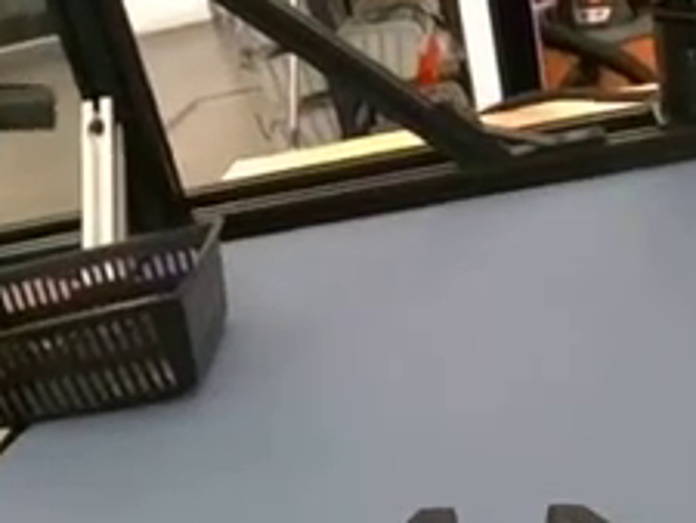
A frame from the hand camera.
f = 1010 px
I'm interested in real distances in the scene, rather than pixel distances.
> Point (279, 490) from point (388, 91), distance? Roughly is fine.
29 centimeters
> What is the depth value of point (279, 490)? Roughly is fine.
40 centimeters
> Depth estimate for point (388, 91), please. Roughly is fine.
61 centimeters
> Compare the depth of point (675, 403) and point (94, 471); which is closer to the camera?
point (675, 403)
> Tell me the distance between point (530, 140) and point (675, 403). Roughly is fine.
28 centimeters
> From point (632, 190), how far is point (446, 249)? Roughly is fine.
12 centimeters
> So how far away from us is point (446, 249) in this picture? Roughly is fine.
58 centimeters
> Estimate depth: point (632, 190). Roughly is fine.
60 centimeters
